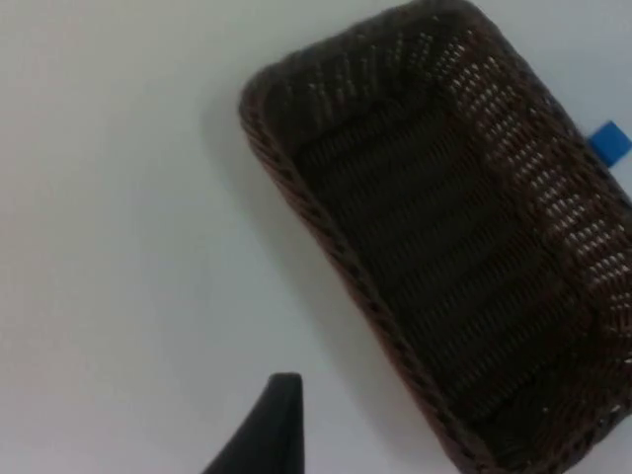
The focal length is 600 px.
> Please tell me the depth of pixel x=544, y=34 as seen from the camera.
Pixel x=544, y=34 is at a depth of 53 centimetres.
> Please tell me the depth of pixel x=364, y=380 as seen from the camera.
Pixel x=364, y=380 is at a depth of 40 centimetres.
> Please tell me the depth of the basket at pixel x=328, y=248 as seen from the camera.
The basket at pixel x=328, y=248 is at a depth of 36 centimetres.
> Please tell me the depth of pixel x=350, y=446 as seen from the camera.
Pixel x=350, y=446 is at a depth of 39 centimetres.
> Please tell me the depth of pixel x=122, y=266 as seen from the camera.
Pixel x=122, y=266 is at a depth of 40 centimetres.
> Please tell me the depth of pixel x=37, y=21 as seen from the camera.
Pixel x=37, y=21 is at a depth of 44 centimetres.
